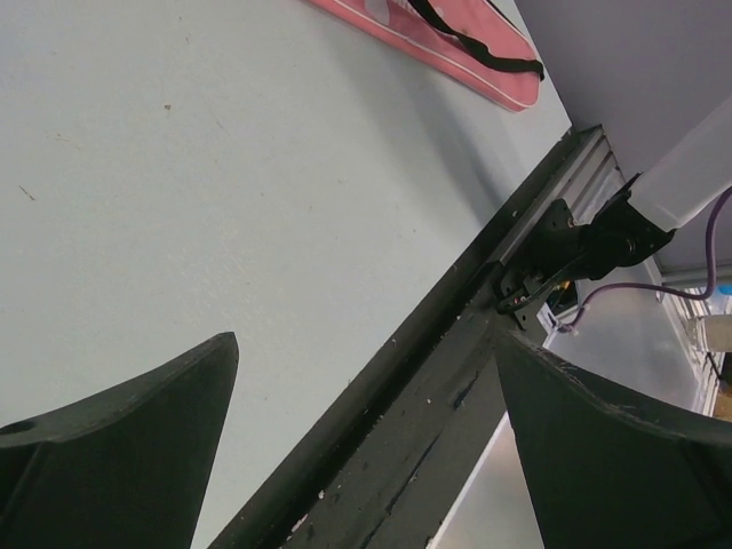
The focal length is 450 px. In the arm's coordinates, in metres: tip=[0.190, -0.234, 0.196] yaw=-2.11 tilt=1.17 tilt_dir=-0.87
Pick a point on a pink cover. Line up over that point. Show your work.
Pink cover: at (392, 22)
Spot straight below the gripper: (199, 345)
Offset right in the picture ≈ 0.164 m
Offset up in the picture ≈ 0.318 m
Picture right, in the arm's axes = (cos(yaw), sin(yaw)) = (cos(-2.11), sin(-2.11)) = (-0.513, -0.858)
Picture up, in the arm's axes = (-sin(yaw), cos(yaw)) = (0.858, -0.513)
Move = offset right × picture right + offset up × picture up = 0.164 × (-0.513, -0.858) + 0.318 × (0.858, -0.513) = (0.189, -0.304) m
New position = tip + move = (0.190, -0.234) + (0.189, -0.304) = (0.379, -0.538) m
Distance to move = √(0.189² + (-0.304)²) = 0.358 m
Lined up to begin with (within 0.02 m)? 0.358 ≥ 0.02, so no
